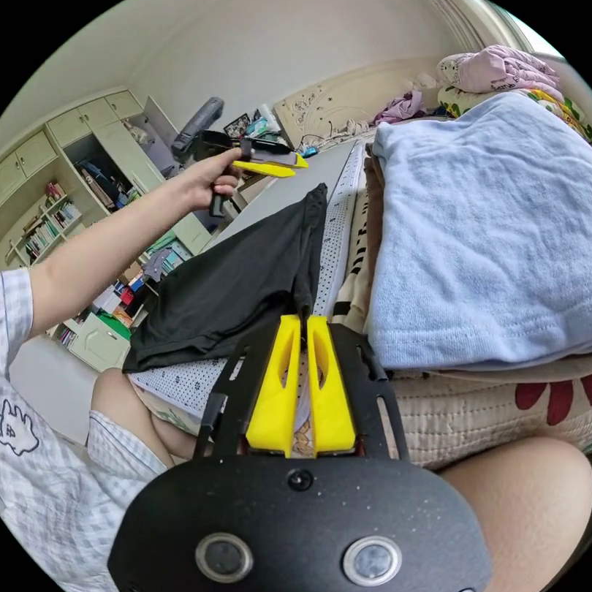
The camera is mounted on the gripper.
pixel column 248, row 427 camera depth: 5.8 cm.
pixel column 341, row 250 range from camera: 31.3 cm.
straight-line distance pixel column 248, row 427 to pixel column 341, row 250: 29.3 cm.
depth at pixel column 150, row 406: 42.7 cm.
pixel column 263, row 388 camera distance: 7.2 cm.
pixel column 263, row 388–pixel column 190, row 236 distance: 332.4 cm.
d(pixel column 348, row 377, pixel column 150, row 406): 60.7 cm.
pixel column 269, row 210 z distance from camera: 70.3 cm.
